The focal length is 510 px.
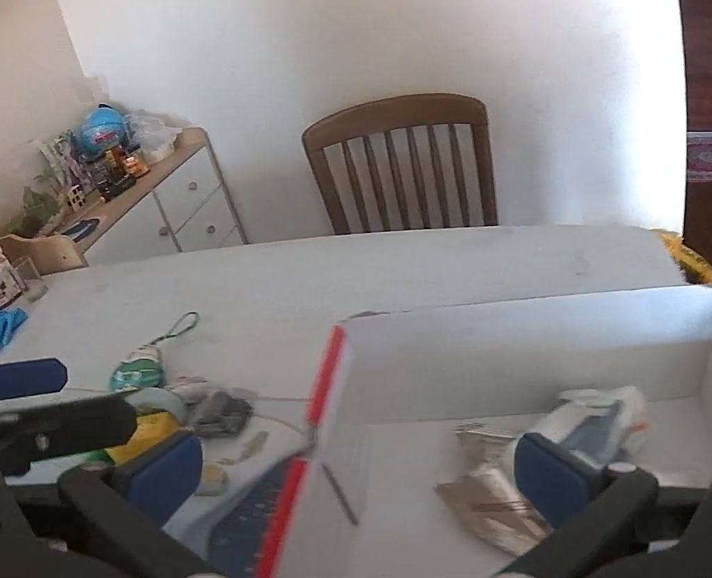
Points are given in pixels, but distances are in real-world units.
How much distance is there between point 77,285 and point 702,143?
2.922 m

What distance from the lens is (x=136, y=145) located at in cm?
125.4

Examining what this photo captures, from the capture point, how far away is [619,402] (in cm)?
28.7

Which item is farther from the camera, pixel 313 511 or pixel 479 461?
pixel 479 461

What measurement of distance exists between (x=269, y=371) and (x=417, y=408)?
18.3cm

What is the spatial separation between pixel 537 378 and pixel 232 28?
1.223m

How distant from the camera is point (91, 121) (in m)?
1.306

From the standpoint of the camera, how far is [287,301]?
624 millimetres

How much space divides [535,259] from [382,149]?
2.598 feet

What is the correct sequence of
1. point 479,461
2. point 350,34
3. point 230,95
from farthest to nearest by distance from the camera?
point 230,95
point 350,34
point 479,461

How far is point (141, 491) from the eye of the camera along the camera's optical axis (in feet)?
0.307

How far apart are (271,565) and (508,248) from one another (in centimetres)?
47.0

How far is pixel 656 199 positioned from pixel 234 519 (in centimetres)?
130.6

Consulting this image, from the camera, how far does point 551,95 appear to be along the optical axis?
1145 millimetres

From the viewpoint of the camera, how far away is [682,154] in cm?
112.8

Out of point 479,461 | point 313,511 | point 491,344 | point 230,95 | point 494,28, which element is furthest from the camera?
point 230,95

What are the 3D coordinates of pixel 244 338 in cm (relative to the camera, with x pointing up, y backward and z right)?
(-5.6, -58.3, -12.7)

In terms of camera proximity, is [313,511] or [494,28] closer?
[313,511]

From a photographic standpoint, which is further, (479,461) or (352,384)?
(352,384)

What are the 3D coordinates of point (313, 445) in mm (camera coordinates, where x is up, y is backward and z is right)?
(-90, -292, -25)

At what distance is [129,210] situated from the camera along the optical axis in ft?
3.587

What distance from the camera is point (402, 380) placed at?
0.389 meters

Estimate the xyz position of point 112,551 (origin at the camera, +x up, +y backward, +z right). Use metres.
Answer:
(-0.038, -0.064, -0.036)
